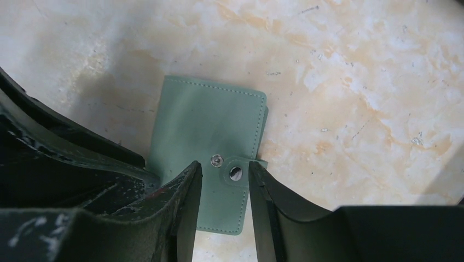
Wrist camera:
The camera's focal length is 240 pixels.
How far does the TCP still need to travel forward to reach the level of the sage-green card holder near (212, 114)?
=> 3.2 centimeters
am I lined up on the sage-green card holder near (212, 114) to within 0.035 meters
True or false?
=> True
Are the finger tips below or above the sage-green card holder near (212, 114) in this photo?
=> Below
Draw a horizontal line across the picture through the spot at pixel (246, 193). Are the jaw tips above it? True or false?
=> True
